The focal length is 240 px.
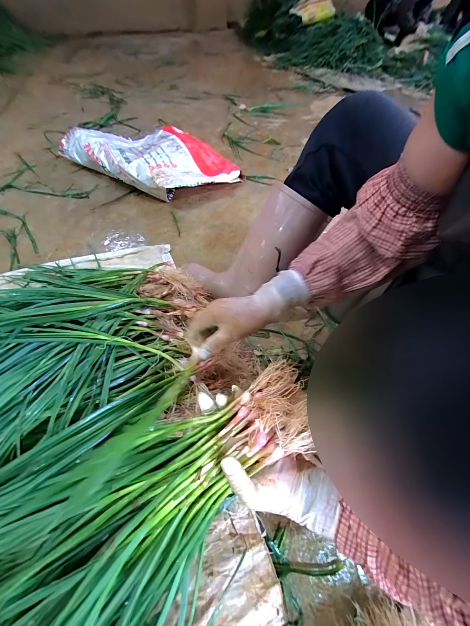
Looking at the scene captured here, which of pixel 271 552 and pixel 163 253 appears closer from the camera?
pixel 271 552

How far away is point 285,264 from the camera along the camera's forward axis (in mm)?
513

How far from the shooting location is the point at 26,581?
0.25 meters

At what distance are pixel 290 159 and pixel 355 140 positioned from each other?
3.242 ft

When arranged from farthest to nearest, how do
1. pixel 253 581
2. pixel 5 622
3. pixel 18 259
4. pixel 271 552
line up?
pixel 18 259 > pixel 271 552 > pixel 253 581 > pixel 5 622

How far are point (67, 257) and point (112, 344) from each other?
513 millimetres

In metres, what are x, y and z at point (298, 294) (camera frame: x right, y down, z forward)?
(0.092, -0.027, 0.351)

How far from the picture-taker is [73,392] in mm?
369

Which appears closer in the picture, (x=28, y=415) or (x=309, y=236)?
(x=28, y=415)

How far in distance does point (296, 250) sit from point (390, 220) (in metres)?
0.23

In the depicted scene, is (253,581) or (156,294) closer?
(253,581)

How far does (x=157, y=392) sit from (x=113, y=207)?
0.83 metres

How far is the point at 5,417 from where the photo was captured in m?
0.34

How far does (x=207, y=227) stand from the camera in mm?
860

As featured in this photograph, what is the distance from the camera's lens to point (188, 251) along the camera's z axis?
792mm

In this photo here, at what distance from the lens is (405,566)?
21.6 cm

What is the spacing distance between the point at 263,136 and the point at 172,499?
66.01 inches

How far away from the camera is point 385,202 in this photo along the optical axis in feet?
0.95

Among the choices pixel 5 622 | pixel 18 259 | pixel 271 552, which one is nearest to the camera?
pixel 5 622

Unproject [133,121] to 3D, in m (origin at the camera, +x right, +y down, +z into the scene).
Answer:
(-0.548, -1.031, 1.297)

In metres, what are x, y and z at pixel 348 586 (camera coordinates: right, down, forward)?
(0.180, 0.433, 0.381)

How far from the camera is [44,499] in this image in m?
0.28

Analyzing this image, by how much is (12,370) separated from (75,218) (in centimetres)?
65.7
